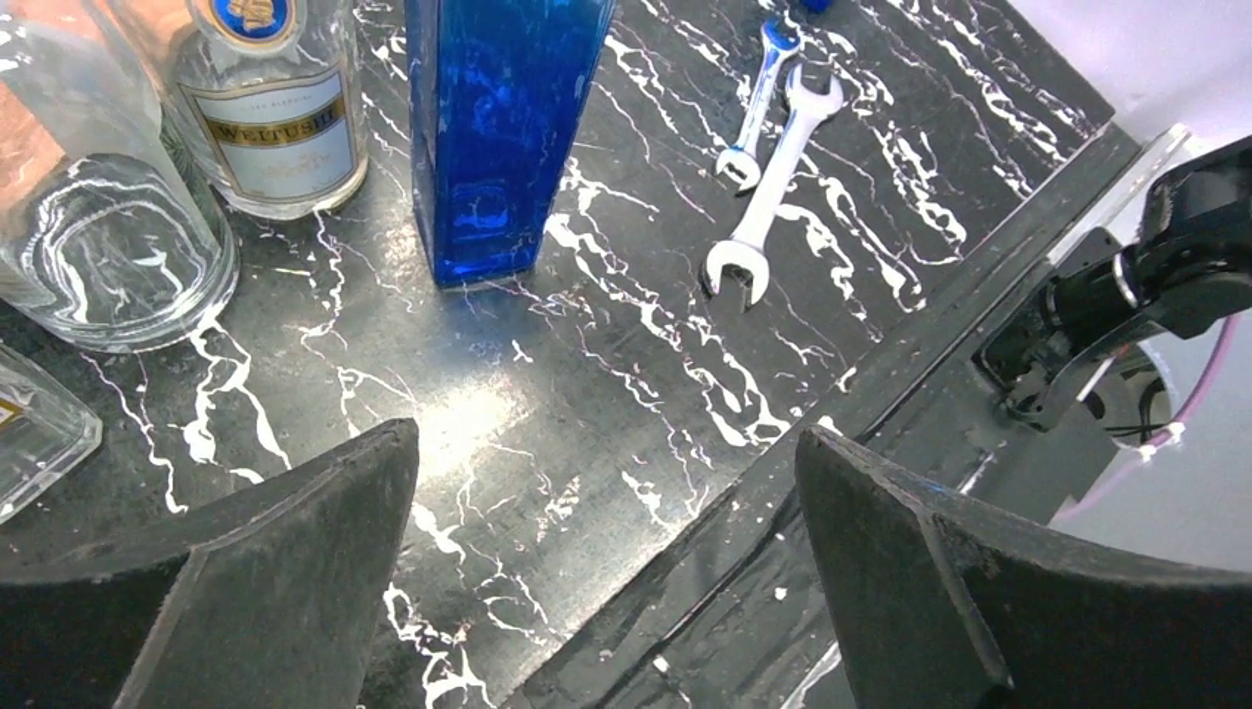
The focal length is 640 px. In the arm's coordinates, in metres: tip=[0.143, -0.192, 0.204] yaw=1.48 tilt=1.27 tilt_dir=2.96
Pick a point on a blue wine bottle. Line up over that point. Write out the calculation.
Blue wine bottle: at (502, 52)
Where the gripper would land: (507, 531)
Error right in the picture ≈ -0.030 m
Error up in the picture ≈ 0.139 m
Picture right, in the arm's axes = (cos(yaw), sin(yaw)) = (cos(1.48), sin(1.48)) = (0.091, 0.996)
Picture up, in the arm's axes = (-sin(yaw), cos(yaw)) = (-0.996, 0.091)
Move = error right × picture right + error up × picture up = -0.030 × (0.091, 0.996) + 0.139 × (-0.996, 0.091) = (-0.141, -0.017) m
Goal = tip + move = (0.143, -0.192) + (-0.141, -0.017) = (0.002, -0.209) m
Length of the move = √((-0.141)² + (-0.017)²) = 0.142 m
Lined up before moving (within 0.02 m)? 0.142 ≥ 0.02, so no
